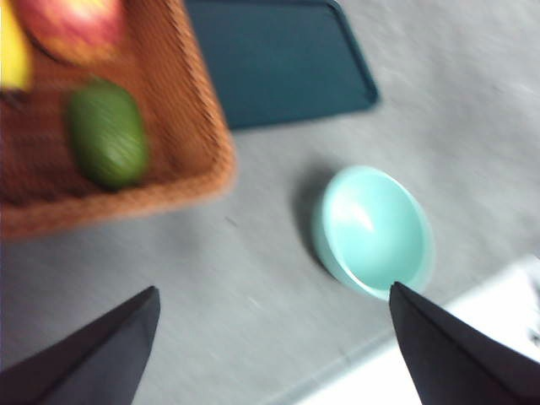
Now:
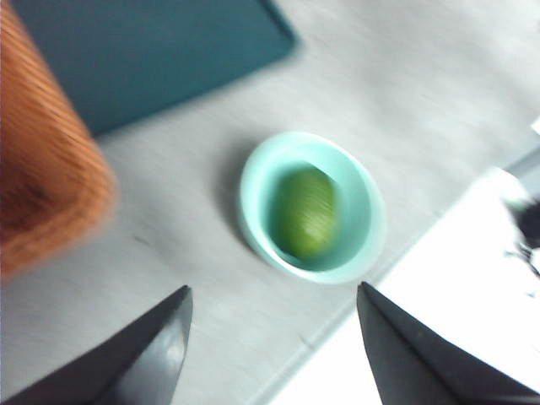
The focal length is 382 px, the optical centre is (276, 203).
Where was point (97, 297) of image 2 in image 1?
[189, 256]
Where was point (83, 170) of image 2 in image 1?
[219, 149]
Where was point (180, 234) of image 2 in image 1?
[260, 227]
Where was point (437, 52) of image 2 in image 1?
[493, 139]
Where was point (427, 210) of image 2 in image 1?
[466, 270]
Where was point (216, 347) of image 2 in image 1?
[270, 329]
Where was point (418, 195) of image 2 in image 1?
[460, 254]
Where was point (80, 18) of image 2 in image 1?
[221, 40]
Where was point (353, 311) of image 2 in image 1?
[388, 339]
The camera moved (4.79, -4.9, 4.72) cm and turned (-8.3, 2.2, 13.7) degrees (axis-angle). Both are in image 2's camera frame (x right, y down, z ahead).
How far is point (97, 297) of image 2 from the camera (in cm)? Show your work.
In image 1: (189, 256)
Lens distortion: small
With the camera's turn undone = (189, 256) rotated by (8.3, -2.2, -13.7) degrees = (183, 222)
Shift in x = 183 − 97 = 86 px
Pixels from centre = 183 − 276 = -93 px
Depth = (focal length × move right − pixels from centre × move ahead) ÷ shift = (382 × 4.79 − (-93) × 4.72) ÷ 86 = (1829.78 − (-438.96)) ÷ 86 = 2268.74 ÷ 86 = 26.4 cm
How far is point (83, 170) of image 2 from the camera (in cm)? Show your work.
In image 1: (219, 149)
Lens distortion: small
With the camera's turn undone = (219, 149) rotated by (8.3, -2.2, -13.7) degrees = (184, 109)
Shift in x = 184 − 83 = 101 px
Pixels from centre = 184 − 276 = -92 px
Depth = (focal length × move right − pixels from centre × move ahead) ÷ shift = (382 × 4.79 − (-92) × 4.72) ÷ 101 = (1829.78 − (-434.24)) ÷ 101 = 2264.02 ÷ 101 = 22.4 cm
